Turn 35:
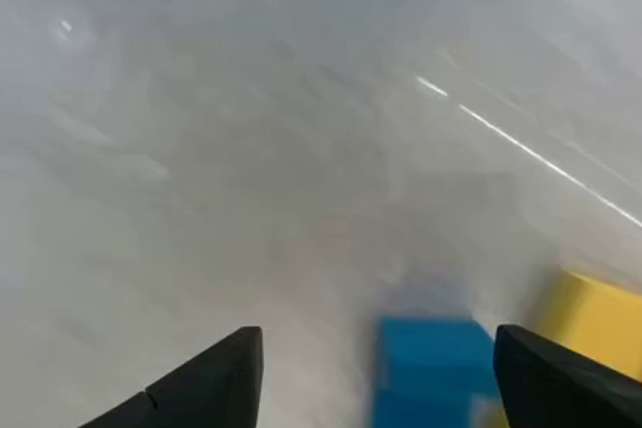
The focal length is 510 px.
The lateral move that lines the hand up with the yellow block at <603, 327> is 2.3 in to the right.
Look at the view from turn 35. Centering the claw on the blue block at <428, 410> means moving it 0.5 in to the right and 1.2 in down.
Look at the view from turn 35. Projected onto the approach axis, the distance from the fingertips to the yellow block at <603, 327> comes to 1.0 in.
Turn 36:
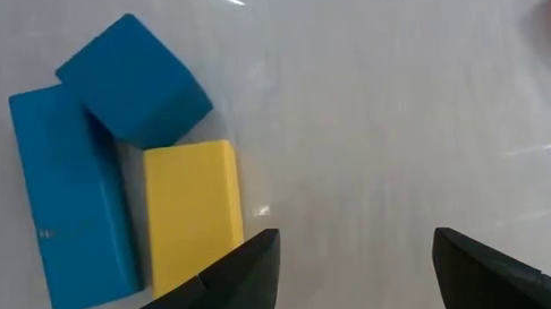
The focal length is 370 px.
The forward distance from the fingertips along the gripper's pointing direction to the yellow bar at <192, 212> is 0.3 in.
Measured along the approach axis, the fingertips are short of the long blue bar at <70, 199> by 0.2 in.
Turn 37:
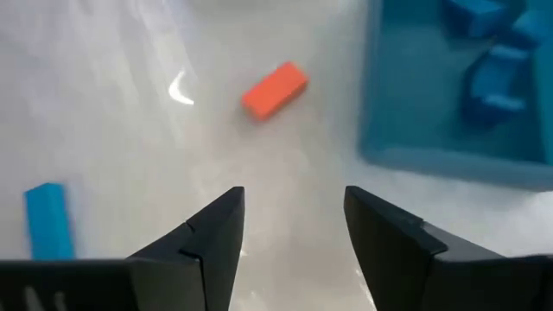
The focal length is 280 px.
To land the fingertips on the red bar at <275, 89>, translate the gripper 0.4 in to the left, 0.8 in up and 6.5 in forward.
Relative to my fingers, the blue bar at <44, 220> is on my left.
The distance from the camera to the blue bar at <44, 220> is 8.7 in.
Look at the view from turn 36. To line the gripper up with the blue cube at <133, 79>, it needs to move 2.7 in to the left.
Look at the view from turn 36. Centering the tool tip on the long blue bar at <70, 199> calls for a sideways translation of 3.5 in to the left.
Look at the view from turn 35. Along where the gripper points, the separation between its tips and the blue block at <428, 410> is 0.8 in.
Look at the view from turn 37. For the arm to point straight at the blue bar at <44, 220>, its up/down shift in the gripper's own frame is 2.8 in down.
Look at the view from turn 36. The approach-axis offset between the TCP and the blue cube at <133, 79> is 0.6 in.
